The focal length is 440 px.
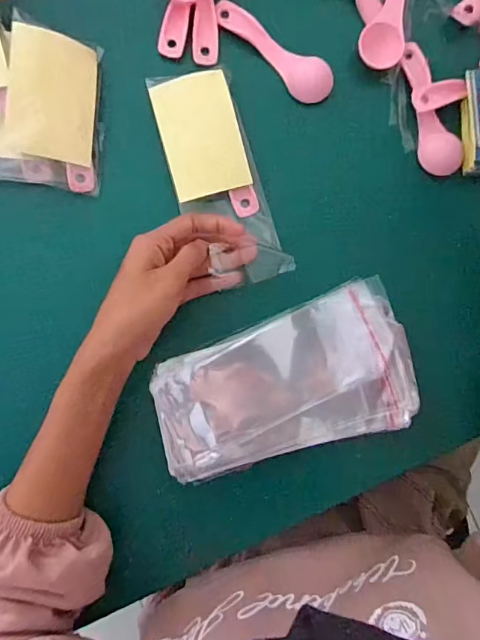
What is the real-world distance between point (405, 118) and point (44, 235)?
0.309 metres

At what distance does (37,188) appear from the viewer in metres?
0.348

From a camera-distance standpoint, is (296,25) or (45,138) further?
(296,25)

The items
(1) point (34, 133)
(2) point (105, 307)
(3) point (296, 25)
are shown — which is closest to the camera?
(2) point (105, 307)

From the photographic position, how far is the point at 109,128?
0.350 m

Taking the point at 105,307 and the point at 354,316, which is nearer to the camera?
the point at 105,307

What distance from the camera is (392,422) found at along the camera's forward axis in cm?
33.6

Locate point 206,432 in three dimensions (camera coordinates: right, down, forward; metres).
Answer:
(-0.026, 0.087, 0.341)

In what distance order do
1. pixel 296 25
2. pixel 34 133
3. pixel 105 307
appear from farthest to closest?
pixel 296 25 > pixel 34 133 > pixel 105 307

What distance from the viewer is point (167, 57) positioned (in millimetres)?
353

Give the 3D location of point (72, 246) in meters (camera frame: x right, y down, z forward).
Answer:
(-0.137, -0.060, 0.361)

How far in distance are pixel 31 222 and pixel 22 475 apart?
0.191 meters

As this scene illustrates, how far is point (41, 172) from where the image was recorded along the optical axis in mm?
344

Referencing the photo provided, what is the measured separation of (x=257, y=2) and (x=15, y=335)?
1.116 ft

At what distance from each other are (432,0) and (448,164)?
5.62 inches

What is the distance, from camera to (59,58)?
12.99 inches

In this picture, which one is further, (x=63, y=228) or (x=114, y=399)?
(x=63, y=228)

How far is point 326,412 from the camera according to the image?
34.7cm

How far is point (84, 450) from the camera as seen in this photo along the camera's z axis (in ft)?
1.012

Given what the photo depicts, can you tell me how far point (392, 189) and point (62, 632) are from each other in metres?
0.413

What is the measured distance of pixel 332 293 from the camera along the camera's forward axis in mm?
337

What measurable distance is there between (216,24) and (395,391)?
32.0cm

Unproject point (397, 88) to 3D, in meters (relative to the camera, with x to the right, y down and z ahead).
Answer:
(0.129, -0.189, 0.360)
